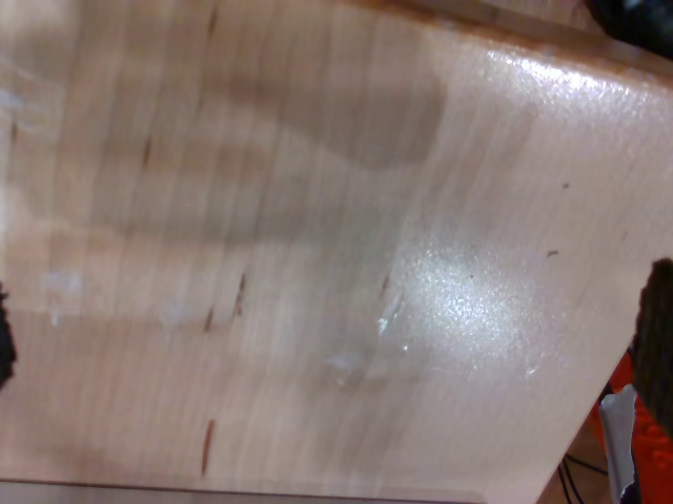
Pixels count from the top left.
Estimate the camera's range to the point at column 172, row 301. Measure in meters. 0.126
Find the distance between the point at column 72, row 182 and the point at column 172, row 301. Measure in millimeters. 30
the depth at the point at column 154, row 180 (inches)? 4.5
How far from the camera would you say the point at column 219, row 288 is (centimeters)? 12.6
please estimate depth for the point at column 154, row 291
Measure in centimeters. 12.4
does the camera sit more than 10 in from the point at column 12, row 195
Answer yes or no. no
